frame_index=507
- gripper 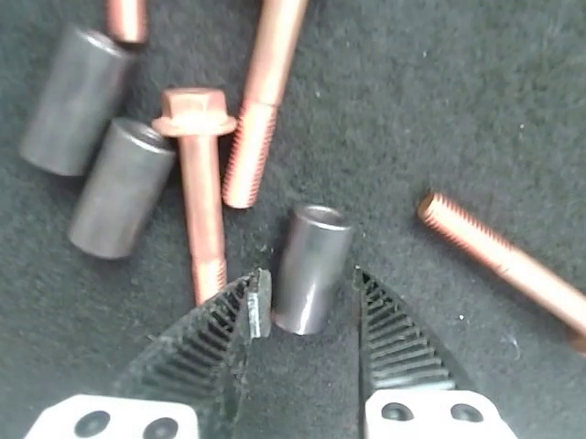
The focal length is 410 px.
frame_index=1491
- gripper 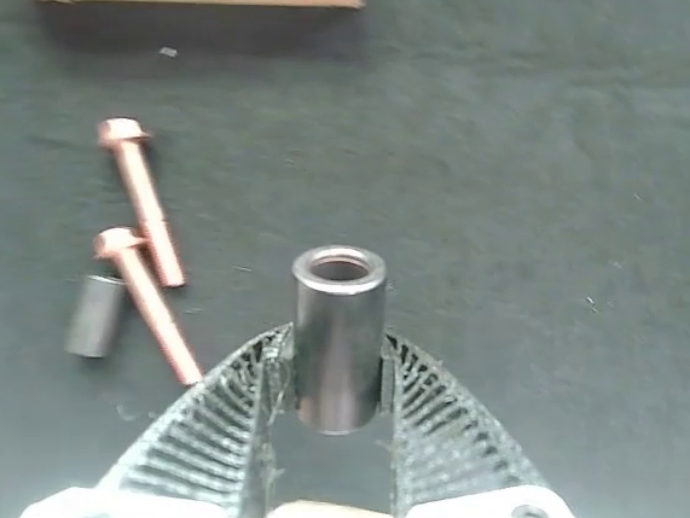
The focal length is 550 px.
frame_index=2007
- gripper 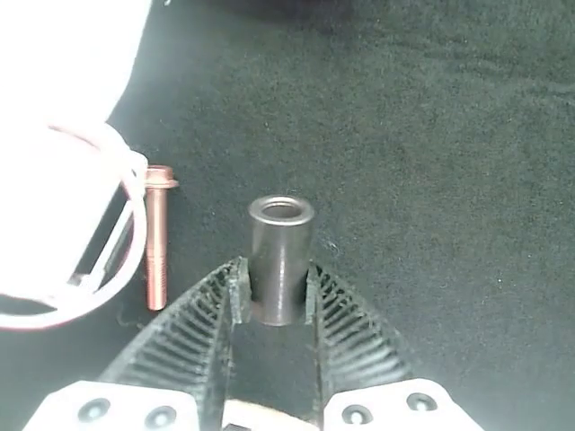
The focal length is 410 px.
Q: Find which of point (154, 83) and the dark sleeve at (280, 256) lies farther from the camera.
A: Point (154, 83)
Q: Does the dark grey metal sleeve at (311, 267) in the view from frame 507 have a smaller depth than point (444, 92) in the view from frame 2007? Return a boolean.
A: True
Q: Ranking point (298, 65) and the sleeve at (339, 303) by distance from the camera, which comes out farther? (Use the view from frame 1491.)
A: Point (298, 65)
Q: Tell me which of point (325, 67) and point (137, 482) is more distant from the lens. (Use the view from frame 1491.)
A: Point (325, 67)
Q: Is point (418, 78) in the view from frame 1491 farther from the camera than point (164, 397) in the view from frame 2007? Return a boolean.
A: True
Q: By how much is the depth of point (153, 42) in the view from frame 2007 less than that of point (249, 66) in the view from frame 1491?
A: 54 millimeters
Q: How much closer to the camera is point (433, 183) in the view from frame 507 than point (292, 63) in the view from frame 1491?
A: 138 millimeters
